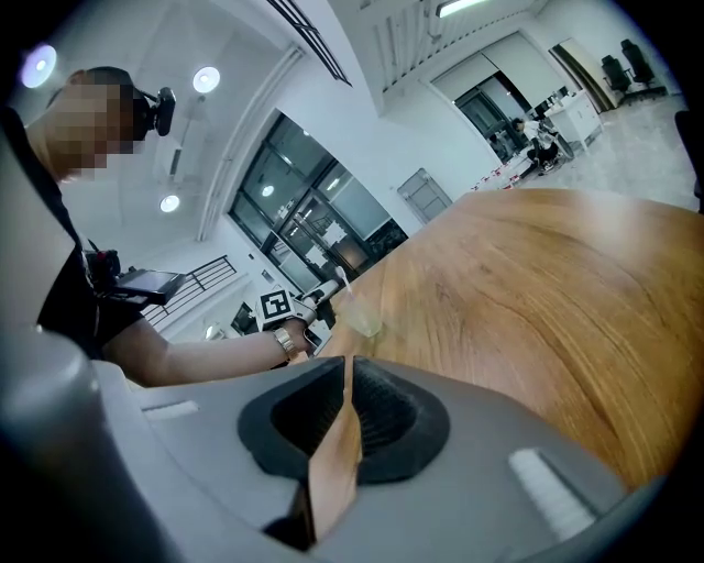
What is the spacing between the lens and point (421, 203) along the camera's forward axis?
8.040 feet

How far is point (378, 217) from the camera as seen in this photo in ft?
10.03

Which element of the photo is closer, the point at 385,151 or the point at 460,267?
the point at 460,267

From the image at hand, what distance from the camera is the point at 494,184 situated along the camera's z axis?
1808 mm

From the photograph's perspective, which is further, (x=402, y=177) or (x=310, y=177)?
(x=310, y=177)

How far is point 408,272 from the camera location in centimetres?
49.0

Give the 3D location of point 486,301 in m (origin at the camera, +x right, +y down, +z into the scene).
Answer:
(0.189, 0.036, 0.193)

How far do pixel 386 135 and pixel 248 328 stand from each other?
3342mm

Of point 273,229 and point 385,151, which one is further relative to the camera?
point 273,229

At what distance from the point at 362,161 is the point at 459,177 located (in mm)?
1599

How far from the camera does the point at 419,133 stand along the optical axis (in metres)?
2.01

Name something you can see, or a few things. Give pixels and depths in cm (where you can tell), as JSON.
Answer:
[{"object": "brush", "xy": [340, 272]}, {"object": "cup", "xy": [360, 320], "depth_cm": 34.8}]

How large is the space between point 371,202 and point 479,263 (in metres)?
3.03

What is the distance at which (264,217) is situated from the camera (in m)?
3.76

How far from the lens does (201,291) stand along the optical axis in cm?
329.5

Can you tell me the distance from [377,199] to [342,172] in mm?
907

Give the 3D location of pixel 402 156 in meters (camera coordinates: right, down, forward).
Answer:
(0.809, -1.907, 2.264)

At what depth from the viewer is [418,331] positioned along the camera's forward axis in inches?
10.25
